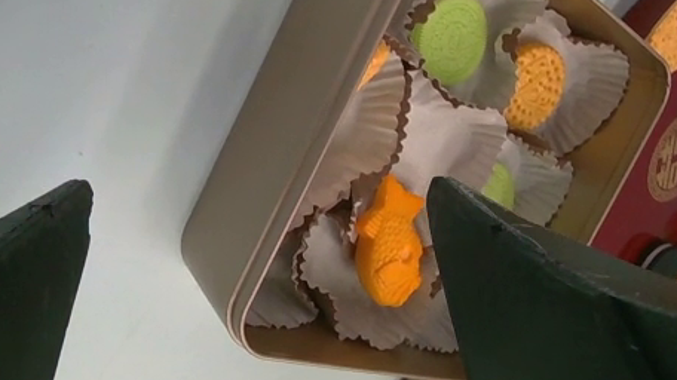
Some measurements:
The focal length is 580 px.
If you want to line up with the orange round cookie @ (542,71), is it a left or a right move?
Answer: Hmm, right.
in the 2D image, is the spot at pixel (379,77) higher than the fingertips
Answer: Yes.
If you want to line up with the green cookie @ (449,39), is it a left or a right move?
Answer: Hmm, right.
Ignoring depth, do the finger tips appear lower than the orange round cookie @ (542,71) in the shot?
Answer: Yes.
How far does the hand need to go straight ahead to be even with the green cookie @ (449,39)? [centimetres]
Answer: About 11.9 cm along the axis.
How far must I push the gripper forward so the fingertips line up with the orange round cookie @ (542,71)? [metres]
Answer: Roughly 0.129 m ahead of the tips.
